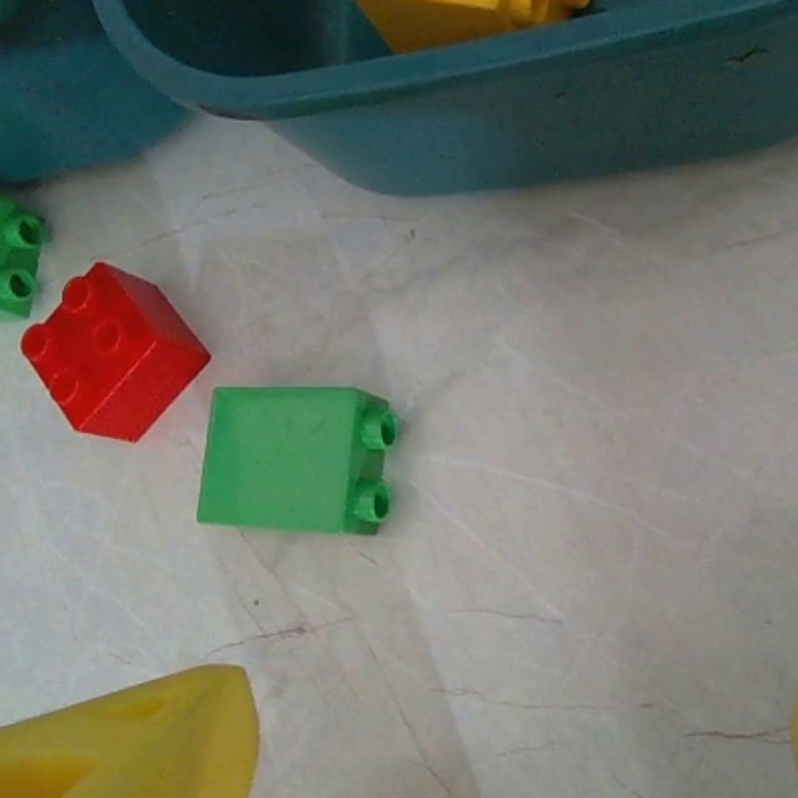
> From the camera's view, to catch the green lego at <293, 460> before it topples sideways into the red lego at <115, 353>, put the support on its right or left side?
left
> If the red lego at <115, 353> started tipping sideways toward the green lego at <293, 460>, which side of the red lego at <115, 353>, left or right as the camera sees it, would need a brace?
right
